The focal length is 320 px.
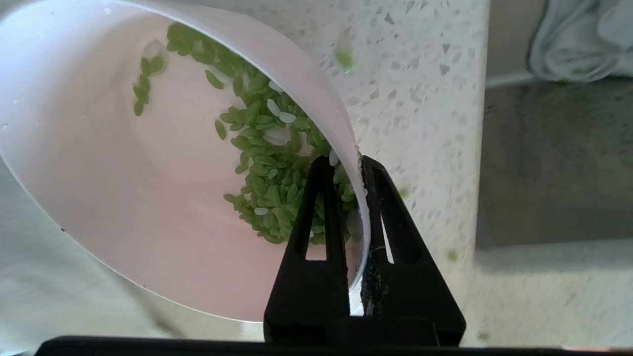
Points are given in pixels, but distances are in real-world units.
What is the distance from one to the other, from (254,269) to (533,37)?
0.998ft

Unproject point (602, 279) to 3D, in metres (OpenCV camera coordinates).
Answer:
(0.170, 0.060, 0.189)

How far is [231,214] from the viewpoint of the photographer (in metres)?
0.187

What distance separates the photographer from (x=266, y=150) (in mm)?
156

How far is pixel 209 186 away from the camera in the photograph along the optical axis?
18.4 centimetres

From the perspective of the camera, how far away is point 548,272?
0.192 metres

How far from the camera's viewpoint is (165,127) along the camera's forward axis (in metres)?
0.170

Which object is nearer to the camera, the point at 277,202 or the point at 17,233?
the point at 277,202

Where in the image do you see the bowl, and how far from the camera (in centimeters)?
(124,198), 16.8 centimeters

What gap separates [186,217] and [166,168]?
0.030 metres

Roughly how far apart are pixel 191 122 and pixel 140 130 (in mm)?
29

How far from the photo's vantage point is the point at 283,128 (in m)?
0.148

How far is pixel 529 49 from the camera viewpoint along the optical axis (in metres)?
0.286

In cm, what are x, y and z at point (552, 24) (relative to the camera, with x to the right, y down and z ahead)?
(19.7, -13.0, 26.6)

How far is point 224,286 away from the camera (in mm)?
168

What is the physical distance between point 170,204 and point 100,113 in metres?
0.058
